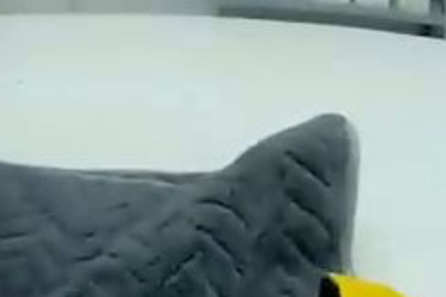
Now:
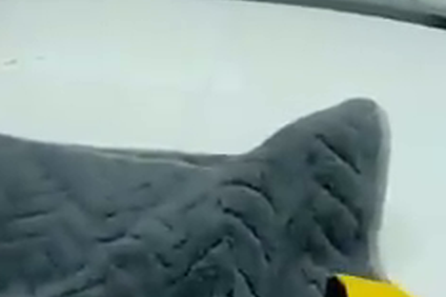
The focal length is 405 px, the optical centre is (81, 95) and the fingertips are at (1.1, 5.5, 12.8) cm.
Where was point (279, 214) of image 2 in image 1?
[250, 229]
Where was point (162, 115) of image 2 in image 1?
[140, 135]
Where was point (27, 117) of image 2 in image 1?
[9, 140]
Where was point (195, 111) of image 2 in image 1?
[174, 130]
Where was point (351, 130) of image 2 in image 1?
[321, 145]
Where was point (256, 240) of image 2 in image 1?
[227, 255]
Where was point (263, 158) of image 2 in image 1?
[234, 176]
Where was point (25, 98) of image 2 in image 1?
[7, 121]
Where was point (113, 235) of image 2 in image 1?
[91, 253]
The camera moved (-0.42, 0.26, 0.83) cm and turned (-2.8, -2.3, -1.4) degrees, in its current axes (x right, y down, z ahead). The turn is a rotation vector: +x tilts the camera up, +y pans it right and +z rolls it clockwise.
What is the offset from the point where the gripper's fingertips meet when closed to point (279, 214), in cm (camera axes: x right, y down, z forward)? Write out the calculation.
Same point in image 1: (250, 229)
Lens distortion: too large to triangulate
Depth ≈ 14.2 cm
Right of the camera ≈ 7.8 cm
Down from the camera ≈ 4.7 cm
Offset = (right, down, depth) − fingertips = (7.8, 4.7, 14.2) − (1.1, 5.5, 12.8) = (6.7, -0.8, 1.4) cm
Between the fingers? no
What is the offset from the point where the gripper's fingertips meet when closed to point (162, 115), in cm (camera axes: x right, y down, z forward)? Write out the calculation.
Same point in image 1: (140, 135)
Lens distortion: small
With the camera's turn undone = (140, 135) rotated by (2.8, 2.3, 1.4) degrees = (156, 117)
Disparity in x = 156 − 162 = -6 px, too small to triangulate
Depth ≈ 32.8 cm
Right of the camera = (x − centre x) × depth ÷ focal length = (162 − 81) × 32.8 ÷ 405 = 6.6 cm
Down from the camera = (y − centre y) × depth ÷ focal length = (115 − 95) × 32.8 ÷ 405 = 1.6 cm
Offset = (right, down, depth) − fingertips = (6.6, 1.6, 32.8) − (1.1, 5.5, 12.8) = (5.5, -3.9, 20.0) cm
Between the fingers? no
